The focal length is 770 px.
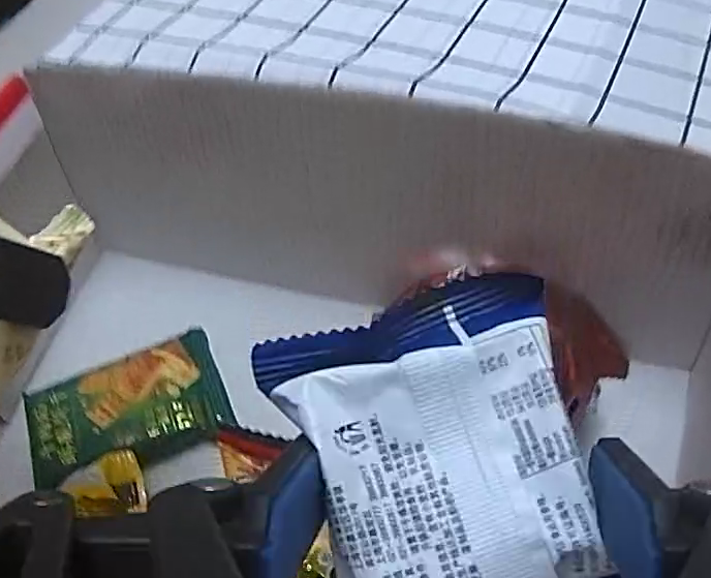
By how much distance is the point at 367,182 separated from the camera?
269 millimetres

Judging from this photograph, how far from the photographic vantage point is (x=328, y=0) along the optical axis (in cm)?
47.9

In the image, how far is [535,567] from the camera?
0.128m

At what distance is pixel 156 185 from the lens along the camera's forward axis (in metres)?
0.312

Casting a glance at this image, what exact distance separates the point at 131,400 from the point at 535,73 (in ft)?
0.904

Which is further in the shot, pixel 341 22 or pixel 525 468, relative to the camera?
pixel 341 22

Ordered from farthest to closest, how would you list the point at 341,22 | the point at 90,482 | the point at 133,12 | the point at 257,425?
the point at 133,12
the point at 341,22
the point at 257,425
the point at 90,482

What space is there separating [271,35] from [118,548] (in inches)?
16.31

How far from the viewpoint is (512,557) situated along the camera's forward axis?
12.9 cm

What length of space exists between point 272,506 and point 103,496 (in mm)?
176

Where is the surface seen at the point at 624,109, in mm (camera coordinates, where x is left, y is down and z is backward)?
(-142, -97, -386)

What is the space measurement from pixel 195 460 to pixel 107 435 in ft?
0.119

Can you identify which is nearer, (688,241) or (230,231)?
(688,241)

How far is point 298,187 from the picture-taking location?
284 millimetres

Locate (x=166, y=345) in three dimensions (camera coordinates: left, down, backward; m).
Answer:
(0.079, 0.023, -0.313)

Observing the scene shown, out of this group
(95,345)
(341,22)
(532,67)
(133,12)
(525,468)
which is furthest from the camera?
(133,12)

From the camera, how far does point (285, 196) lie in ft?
0.953

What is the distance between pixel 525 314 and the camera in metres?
0.148

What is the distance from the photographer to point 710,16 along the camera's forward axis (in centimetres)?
43.3

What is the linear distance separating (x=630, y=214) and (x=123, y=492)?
0.196 m

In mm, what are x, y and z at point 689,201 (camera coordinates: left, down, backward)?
(-103, -27, -222)

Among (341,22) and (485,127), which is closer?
(485,127)

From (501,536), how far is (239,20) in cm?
42.1
